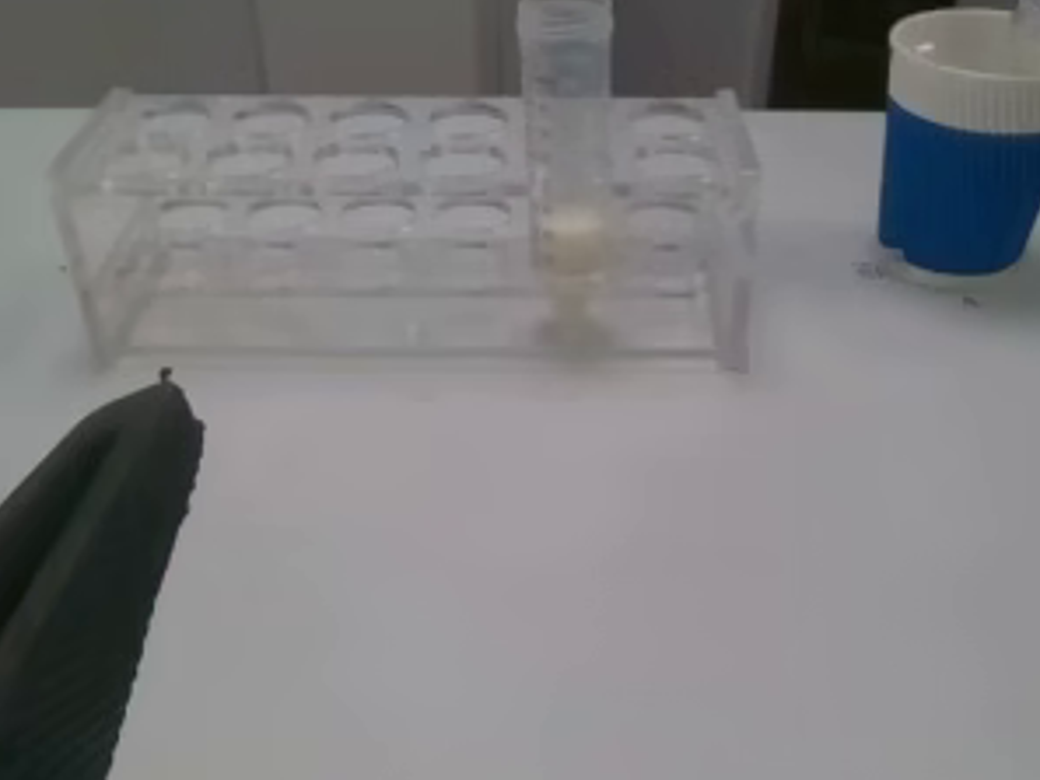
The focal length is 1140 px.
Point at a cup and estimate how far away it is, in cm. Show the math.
Position in the image: (982, 117)
Opposite edges: (983, 278), (1000, 12)
Span in the image = √((1000 - 983)² + (278 - 12)²) = 267 px
Physical span ≈ 10.3 cm
Distance = focal length · physical span / span in the image = 1140 · 10.3 / 267 = 44.0 cm
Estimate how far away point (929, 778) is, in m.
0.278
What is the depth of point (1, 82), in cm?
139.0
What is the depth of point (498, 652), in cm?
31.0
